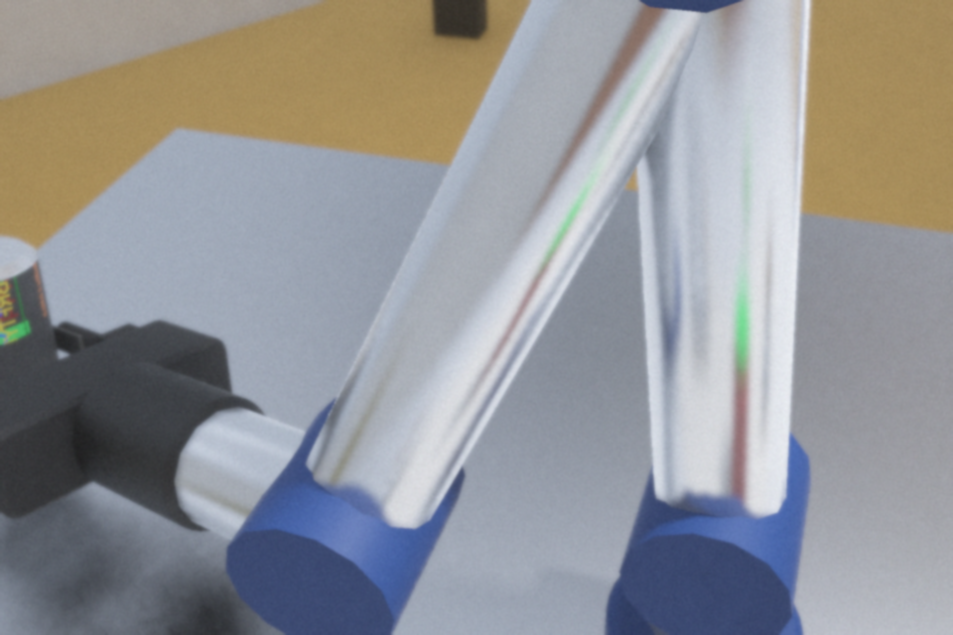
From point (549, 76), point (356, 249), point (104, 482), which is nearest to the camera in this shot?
point (549, 76)

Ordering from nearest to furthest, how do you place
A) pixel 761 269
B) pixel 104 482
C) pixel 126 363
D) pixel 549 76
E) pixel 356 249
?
pixel 549 76 < pixel 761 269 < pixel 104 482 < pixel 126 363 < pixel 356 249

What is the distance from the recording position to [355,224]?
2.551ft

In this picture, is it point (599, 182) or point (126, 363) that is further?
point (126, 363)

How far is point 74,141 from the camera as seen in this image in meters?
2.781

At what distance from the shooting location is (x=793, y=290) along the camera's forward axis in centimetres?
34.1

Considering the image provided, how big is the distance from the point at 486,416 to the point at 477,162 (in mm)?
91

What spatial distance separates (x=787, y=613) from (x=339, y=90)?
2.741m

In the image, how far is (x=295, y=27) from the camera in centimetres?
334.8

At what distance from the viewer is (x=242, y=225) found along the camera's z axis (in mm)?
782

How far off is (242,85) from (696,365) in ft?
9.385

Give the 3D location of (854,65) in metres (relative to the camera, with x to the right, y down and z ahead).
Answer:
(1.079, -0.719, 2.982)

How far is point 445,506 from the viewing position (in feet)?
1.267

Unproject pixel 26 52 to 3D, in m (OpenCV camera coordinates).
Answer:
(-1.287, -0.759, 2.984)

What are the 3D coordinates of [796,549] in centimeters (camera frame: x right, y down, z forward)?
(12.0, 8.7, 39.3)

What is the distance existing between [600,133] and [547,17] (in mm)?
34

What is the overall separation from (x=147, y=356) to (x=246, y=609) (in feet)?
0.438

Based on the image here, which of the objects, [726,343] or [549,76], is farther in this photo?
[726,343]

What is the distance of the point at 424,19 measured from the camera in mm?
3363

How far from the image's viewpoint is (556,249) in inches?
11.99

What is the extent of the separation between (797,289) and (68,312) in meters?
0.490

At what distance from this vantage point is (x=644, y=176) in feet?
1.043

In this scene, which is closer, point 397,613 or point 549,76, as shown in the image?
point 549,76
